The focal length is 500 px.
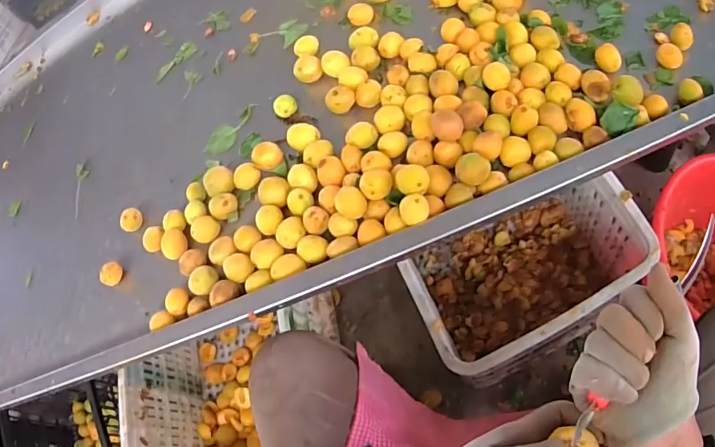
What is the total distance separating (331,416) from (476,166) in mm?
319

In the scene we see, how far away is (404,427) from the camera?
59.9 centimetres

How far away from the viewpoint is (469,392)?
0.850 metres

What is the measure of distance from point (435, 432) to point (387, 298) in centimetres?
34.4

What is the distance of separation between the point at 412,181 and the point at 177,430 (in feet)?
2.260

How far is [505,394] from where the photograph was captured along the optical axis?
2.673 ft

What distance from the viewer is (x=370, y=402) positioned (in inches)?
21.92

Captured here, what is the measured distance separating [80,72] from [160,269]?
2.239ft

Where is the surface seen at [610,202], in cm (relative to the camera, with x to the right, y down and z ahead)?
(39.9, -3.8, 70.4)

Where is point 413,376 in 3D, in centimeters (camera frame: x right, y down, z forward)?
(11.4, 29.6, 92.7)

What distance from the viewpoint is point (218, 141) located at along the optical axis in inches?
29.85

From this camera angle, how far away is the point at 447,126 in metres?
0.581

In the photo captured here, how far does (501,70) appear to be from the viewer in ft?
1.938

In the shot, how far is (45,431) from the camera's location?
3.166 feet

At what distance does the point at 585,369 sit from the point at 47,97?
127.5 cm

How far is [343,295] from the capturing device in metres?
1.013

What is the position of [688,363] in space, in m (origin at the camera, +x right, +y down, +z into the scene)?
(0.222, 0.085, 0.263)
